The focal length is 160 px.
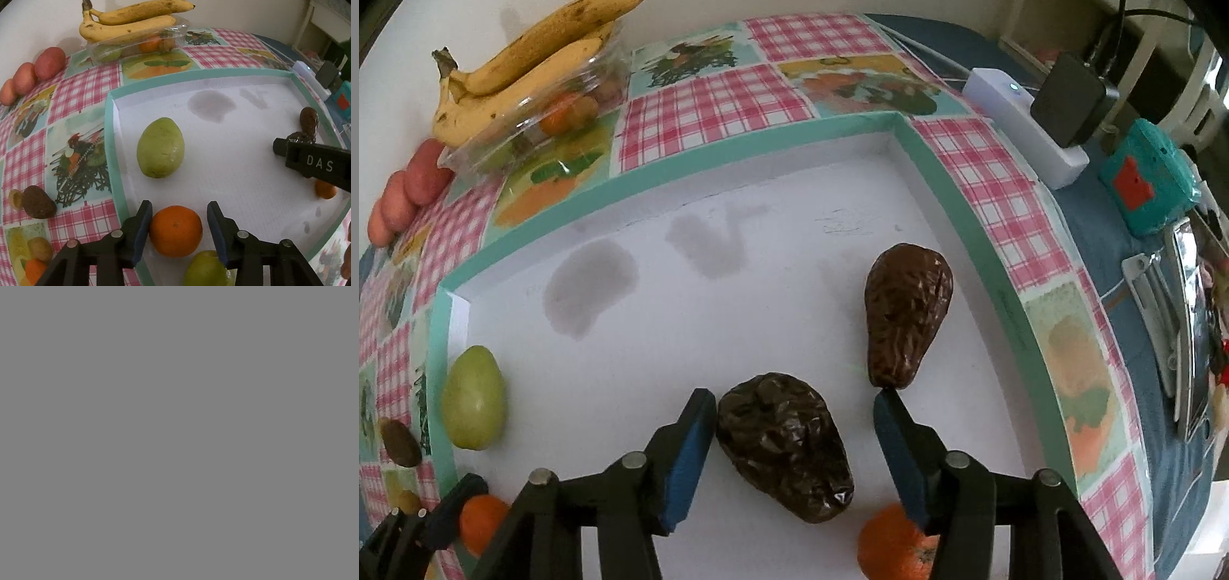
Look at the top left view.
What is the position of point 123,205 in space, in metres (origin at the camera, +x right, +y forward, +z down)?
(-0.040, 0.107, 0.046)

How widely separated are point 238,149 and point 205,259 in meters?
0.11

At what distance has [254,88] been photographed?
202 mm

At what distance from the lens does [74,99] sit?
19.1 centimetres

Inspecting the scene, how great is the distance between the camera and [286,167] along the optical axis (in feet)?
0.47

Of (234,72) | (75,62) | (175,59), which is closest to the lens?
(234,72)

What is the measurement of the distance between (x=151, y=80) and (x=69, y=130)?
12.0 centimetres

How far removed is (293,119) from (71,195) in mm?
300

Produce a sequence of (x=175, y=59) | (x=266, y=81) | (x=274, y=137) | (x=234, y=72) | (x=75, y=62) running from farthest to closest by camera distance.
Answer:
(x=75, y=62), (x=175, y=59), (x=266, y=81), (x=234, y=72), (x=274, y=137)

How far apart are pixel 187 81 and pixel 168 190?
0.12 meters

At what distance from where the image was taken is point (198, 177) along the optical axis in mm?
138

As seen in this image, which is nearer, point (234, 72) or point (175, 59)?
point (234, 72)

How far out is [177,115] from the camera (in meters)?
0.17

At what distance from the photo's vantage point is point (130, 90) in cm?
16.2

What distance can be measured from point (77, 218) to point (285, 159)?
23.4cm

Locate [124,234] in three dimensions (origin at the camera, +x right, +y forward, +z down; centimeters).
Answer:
(-2.8, 7.1, 4.9)

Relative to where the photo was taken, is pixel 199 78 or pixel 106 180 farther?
pixel 199 78

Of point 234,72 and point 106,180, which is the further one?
point 234,72

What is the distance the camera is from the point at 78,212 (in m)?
0.12

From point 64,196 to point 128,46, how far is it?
0.23m

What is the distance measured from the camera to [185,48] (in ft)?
0.87

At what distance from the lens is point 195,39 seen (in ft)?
0.97

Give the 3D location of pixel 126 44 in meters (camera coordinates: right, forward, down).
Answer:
(-0.078, 0.205, -0.160)
